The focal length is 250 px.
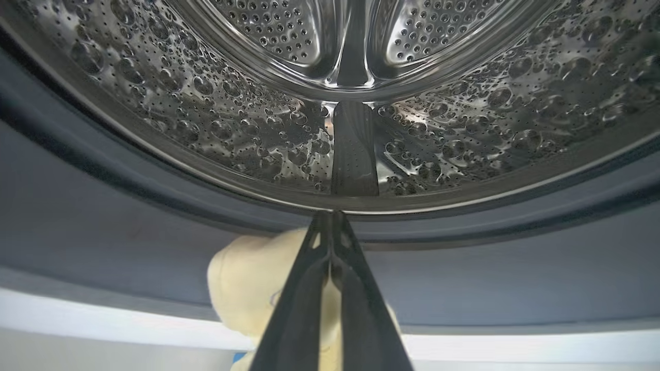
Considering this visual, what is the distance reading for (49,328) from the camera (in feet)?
0.466
